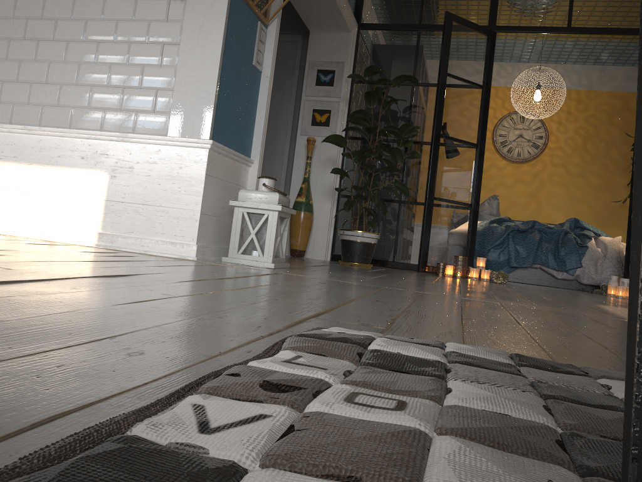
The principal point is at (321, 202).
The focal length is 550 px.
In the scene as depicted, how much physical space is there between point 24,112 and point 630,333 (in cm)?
331

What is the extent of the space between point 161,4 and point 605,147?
6.44 m

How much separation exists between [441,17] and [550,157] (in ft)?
10.3

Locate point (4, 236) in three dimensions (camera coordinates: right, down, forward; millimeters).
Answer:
(-1629, 171, 2852)

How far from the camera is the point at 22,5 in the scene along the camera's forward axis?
10.1 ft

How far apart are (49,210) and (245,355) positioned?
2583 millimetres

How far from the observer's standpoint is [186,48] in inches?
111

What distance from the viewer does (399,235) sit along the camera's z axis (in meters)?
5.26

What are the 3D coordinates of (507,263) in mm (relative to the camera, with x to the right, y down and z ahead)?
(1813, 591, 5392)

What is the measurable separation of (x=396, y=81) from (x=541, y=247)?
220cm

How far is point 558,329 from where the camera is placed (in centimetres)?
154

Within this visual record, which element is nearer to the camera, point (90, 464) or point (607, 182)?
point (90, 464)

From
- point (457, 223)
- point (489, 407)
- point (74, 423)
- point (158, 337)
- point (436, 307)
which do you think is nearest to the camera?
point (74, 423)

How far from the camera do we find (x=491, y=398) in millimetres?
542

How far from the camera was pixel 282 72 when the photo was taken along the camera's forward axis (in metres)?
5.95

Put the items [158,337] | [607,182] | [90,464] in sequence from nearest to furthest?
1. [90,464]
2. [158,337]
3. [607,182]

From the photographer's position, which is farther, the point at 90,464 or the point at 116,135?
the point at 116,135

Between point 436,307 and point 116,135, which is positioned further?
point 116,135

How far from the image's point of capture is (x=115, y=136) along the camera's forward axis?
113 inches

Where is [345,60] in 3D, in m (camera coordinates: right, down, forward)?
(0.24, -1.39, 5.40)

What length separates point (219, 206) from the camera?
293cm

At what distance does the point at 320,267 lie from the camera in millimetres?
3719

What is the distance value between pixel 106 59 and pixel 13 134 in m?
0.69
